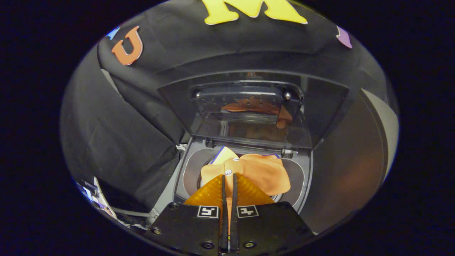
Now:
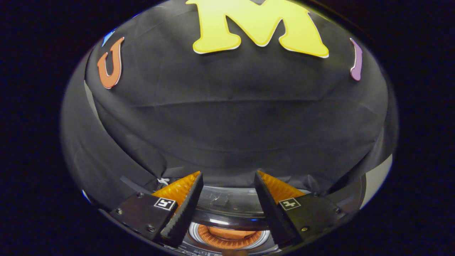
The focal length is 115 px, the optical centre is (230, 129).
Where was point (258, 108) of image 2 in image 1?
[262, 58]
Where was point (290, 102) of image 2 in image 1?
[288, 54]
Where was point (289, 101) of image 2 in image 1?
[286, 52]
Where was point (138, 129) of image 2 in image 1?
[158, 94]
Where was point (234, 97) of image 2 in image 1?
[241, 50]
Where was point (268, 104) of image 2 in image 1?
[269, 55]
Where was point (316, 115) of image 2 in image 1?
[314, 67]
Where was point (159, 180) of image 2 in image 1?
[177, 146]
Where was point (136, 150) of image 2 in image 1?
[155, 117]
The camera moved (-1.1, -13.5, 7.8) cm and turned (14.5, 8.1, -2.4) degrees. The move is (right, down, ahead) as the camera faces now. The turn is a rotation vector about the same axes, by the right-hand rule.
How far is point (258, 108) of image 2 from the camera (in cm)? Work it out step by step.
Match in image 1: (262, 58)
Lens distortion: too large to triangulate
Depth by eye ≈ 35.1 cm
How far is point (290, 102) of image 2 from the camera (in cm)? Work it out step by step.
Match in image 1: (288, 54)
Lens distortion: too large to triangulate
Depth by eye ≈ 32.0 cm
